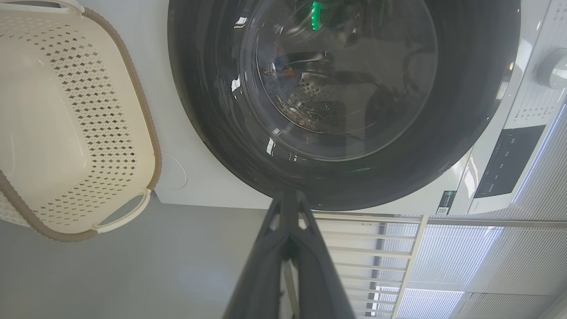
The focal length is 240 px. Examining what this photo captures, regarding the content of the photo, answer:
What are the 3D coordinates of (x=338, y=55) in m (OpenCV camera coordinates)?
(0.086, -0.164, 0.372)

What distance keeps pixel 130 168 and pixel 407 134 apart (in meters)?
0.481

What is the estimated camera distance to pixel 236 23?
337mm

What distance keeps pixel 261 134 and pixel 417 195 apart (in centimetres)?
31.9

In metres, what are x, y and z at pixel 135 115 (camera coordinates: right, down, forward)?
(-0.257, -0.077, 0.426)

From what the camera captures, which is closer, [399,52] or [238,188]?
[399,52]

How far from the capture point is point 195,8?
0.314 m

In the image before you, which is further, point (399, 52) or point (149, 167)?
point (149, 167)

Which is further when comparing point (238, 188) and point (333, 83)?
point (238, 188)

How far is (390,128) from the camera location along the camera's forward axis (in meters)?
0.382

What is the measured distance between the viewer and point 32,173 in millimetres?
366

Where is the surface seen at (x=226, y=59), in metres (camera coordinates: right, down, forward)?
(-0.084, -0.149, 0.356)

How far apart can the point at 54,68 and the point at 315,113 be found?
433mm

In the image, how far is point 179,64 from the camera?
35.5 centimetres

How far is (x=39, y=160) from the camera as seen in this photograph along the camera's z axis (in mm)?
377

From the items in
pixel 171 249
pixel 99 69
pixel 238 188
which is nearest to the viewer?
pixel 99 69

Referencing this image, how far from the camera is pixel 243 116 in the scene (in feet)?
1.317

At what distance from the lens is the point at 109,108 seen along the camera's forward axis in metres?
0.422

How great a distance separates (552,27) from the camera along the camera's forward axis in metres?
0.275

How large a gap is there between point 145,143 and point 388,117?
1.389ft

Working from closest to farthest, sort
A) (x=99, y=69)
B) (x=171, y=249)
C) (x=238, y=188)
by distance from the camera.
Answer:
(x=99, y=69), (x=238, y=188), (x=171, y=249)

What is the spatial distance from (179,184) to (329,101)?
38.1 cm

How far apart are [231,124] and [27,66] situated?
1.044 feet
